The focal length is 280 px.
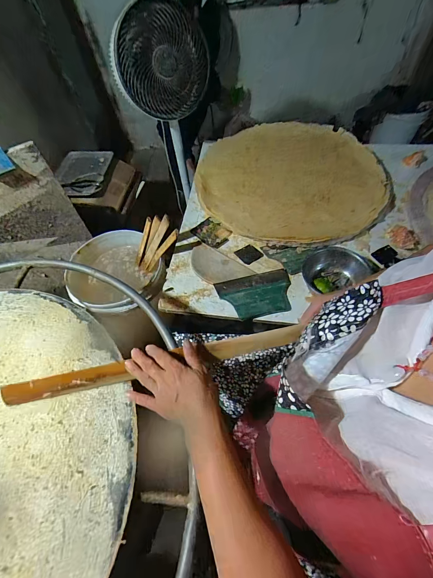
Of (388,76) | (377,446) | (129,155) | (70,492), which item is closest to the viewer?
(377,446)

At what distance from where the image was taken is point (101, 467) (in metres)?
0.397

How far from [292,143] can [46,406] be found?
1082 mm

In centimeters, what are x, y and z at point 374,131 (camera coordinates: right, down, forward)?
(104.0, -103.4, 183.6)

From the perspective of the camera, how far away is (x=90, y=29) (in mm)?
1715

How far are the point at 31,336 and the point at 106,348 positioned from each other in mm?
148

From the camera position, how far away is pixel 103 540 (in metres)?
0.352

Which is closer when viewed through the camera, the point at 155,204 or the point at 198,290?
the point at 198,290

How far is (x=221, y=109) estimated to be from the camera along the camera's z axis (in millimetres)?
1894

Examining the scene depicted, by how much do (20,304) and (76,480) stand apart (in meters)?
0.352

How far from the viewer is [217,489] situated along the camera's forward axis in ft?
0.964

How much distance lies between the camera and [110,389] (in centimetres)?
45.4

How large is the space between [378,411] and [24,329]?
1.906 ft

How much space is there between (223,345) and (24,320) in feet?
1.291

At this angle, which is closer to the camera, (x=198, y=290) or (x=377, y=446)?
(x=377, y=446)

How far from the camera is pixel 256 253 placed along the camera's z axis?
2.671 feet

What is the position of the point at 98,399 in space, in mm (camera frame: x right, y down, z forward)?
(-189, 178, 447)

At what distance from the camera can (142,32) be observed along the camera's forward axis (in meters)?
0.769

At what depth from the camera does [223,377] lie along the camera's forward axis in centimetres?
56.5

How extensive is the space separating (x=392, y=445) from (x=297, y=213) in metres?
0.776

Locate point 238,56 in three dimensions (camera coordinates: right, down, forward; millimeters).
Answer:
(123, -1317, 1578)

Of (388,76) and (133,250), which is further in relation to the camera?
(388,76)

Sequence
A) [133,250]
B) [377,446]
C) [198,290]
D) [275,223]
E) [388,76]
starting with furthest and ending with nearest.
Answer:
[388,76], [133,250], [275,223], [198,290], [377,446]
